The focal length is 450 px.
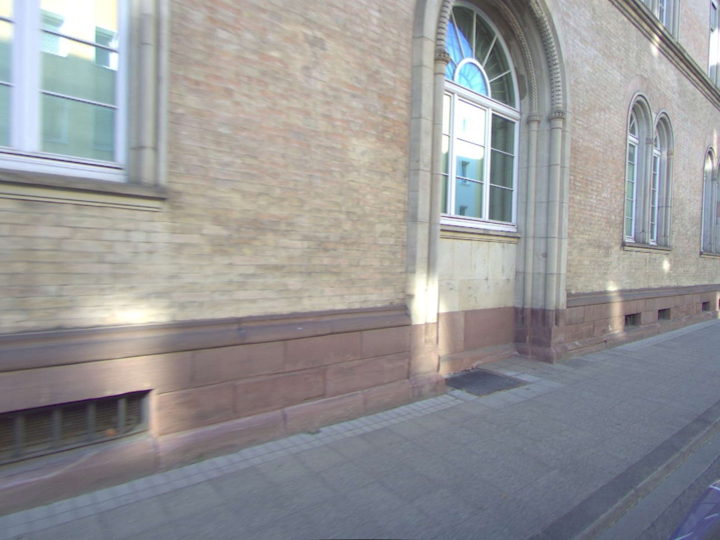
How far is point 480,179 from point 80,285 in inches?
190

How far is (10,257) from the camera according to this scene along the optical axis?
96.7 inches

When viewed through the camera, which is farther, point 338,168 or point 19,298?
point 338,168

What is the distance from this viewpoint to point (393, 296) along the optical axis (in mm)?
4340

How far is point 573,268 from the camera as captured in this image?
6802 millimetres

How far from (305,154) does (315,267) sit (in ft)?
2.96

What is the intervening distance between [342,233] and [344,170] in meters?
0.54

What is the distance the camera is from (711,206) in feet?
40.6

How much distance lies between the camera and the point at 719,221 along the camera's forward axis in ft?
41.3

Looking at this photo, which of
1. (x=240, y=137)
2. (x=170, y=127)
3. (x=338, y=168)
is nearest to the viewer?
(x=170, y=127)

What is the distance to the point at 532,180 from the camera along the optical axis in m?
6.42

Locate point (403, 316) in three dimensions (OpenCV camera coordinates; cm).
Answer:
(42, 43, 430)

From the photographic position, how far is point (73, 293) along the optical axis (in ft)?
8.68

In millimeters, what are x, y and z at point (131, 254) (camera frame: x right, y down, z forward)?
(-1457, -93, 2865)

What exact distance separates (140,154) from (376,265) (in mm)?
2160

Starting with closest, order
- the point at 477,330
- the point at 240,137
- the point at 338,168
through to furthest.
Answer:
the point at 240,137 → the point at 338,168 → the point at 477,330

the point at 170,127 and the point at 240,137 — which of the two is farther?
the point at 240,137

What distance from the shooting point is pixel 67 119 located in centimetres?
318

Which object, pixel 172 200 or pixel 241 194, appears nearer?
pixel 172 200

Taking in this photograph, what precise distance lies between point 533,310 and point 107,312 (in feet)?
18.1

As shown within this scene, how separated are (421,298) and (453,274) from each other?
4.26ft

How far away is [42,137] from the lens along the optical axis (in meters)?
3.08

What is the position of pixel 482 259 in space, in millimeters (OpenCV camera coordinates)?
(1653, -135, 5993)
